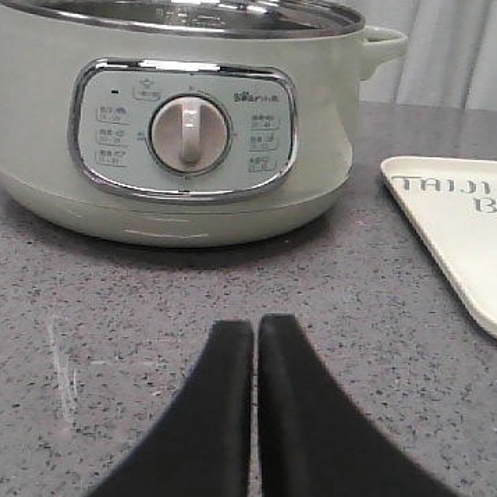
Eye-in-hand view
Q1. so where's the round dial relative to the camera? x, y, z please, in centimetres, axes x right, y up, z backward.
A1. (-2.8, 3.0, -33.7)

